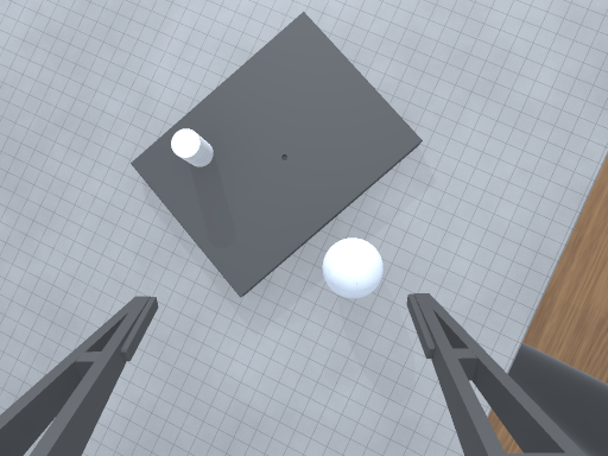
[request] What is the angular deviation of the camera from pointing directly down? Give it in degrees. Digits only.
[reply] 6
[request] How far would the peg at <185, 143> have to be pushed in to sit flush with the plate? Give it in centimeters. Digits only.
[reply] 3
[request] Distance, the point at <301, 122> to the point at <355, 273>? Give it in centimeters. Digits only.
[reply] 11
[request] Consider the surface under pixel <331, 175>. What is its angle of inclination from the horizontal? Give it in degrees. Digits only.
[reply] 0
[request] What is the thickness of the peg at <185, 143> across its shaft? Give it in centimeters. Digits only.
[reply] 2
